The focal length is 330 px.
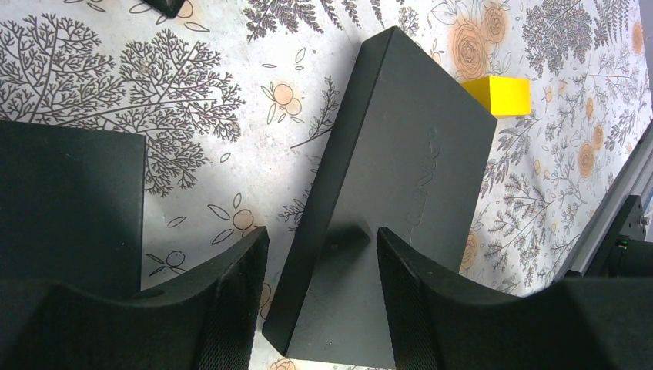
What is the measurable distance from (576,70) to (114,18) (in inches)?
15.49

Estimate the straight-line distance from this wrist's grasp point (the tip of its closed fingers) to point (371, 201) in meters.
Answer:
0.03

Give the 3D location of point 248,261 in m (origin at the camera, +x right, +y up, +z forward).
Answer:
(-0.027, -0.025, 0.111)

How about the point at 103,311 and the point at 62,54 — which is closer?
the point at 103,311

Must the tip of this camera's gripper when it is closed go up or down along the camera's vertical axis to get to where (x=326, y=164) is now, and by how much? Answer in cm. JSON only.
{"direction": "up", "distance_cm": 3.0}

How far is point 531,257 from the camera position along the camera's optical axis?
0.960ft

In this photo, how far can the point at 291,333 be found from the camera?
0.445 feet

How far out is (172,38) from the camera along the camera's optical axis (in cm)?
12.9

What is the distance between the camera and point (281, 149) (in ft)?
0.51

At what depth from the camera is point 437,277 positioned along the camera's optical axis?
8.7 cm

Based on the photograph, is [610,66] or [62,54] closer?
[62,54]

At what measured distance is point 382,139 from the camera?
15.5cm

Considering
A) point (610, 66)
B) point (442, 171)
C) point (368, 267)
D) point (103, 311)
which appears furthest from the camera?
point (610, 66)

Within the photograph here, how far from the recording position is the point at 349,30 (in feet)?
0.57

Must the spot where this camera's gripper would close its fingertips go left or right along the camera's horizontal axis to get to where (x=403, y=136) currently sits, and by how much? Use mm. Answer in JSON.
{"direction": "right", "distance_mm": 39}

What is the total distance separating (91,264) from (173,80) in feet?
0.24

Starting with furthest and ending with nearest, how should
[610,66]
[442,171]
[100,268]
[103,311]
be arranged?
[610,66] → [442,171] → [100,268] → [103,311]

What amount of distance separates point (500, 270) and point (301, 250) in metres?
0.19

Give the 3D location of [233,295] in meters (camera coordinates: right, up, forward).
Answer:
(-0.027, -0.030, 0.093)

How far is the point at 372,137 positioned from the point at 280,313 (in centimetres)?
8.9

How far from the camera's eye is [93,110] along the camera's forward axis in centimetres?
11.6

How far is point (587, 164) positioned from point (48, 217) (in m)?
0.45

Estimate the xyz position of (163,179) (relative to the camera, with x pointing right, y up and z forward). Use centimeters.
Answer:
(-6.4, 0.4, 12.9)

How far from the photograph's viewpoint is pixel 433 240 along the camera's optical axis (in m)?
0.18

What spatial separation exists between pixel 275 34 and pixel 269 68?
0.02 meters

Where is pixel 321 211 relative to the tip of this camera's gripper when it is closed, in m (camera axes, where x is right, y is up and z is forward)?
(-0.001, 0.008, 0.000)

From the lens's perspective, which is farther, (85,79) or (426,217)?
(426,217)
